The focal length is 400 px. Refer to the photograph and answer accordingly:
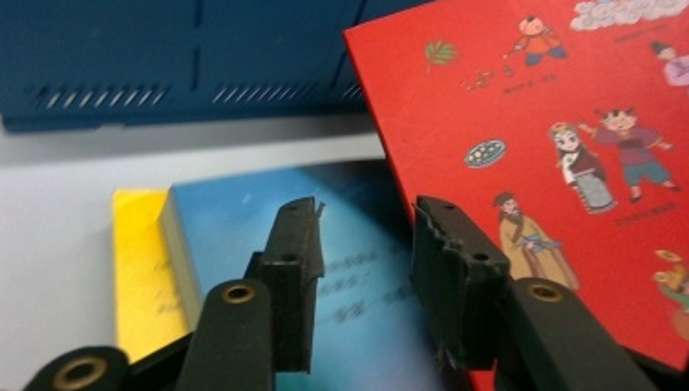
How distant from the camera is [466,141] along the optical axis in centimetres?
15.1

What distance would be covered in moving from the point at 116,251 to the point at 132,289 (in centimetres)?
1.7

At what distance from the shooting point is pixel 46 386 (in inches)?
1.94

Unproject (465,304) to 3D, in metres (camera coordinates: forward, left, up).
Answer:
(0.072, -0.022, -0.020)

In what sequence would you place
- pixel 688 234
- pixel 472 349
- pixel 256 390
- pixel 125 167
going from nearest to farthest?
1. pixel 256 390
2. pixel 472 349
3. pixel 688 234
4. pixel 125 167

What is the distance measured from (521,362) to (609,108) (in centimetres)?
12.8

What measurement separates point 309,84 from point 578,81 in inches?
5.43

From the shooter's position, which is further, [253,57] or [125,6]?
[253,57]

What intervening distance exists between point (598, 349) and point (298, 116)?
0.218m

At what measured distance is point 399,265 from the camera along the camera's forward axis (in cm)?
15.1

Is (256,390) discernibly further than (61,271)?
No

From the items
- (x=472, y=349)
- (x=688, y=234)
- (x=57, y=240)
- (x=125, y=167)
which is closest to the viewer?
(x=472, y=349)

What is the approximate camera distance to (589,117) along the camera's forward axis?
0.494 ft

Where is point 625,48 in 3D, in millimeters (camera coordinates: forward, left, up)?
(158, -110, 58)

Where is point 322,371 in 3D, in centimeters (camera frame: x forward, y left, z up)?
(12.3, 0.7, -5.5)

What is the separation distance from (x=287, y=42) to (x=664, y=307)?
19.2 cm

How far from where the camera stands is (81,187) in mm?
173

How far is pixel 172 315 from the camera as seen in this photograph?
5.36 inches

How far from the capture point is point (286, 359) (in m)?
0.075

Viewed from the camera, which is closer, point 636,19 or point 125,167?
point 636,19

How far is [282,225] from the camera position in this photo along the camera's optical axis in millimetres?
84

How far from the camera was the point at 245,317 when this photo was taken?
61mm

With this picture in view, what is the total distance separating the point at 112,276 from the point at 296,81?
0.457ft
